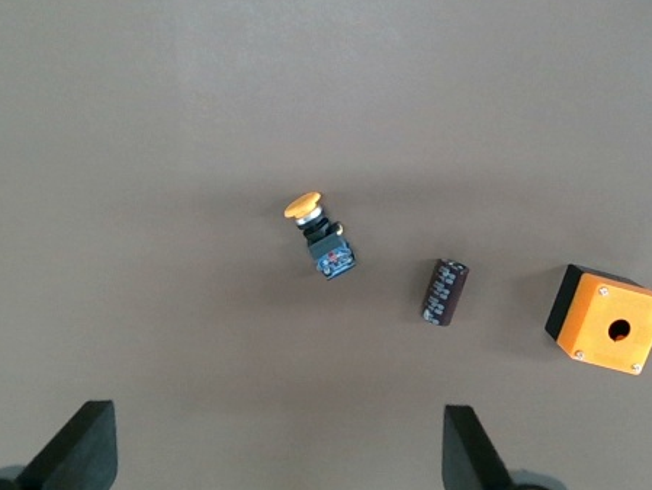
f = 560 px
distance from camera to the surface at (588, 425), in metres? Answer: I'd say 0.624m.
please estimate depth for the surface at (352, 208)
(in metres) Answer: Its depth is about 0.556m.
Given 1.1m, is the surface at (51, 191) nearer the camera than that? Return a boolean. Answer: true
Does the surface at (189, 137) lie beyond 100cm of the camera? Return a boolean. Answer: false
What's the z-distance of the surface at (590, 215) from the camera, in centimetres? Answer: It's about 56.1cm away.
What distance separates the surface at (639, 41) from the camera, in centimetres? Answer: Its depth is about 51.6cm.
